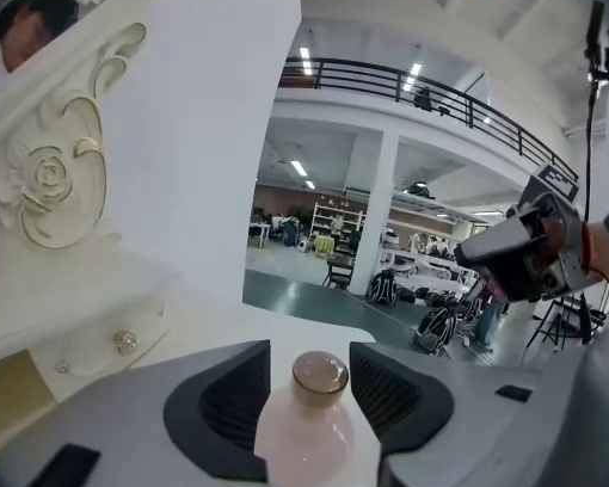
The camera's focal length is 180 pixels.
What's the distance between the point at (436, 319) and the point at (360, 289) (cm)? The distance is about 119.8 cm.
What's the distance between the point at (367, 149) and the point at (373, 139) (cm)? The distance is about 50.2 cm.
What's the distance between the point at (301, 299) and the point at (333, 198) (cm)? The distance is about 338.1 cm.
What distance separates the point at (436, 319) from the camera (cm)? I'd say 132.4 cm.
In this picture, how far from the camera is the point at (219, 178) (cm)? 46.3 cm.
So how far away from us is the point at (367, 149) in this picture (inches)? Looks like 114.8 in.
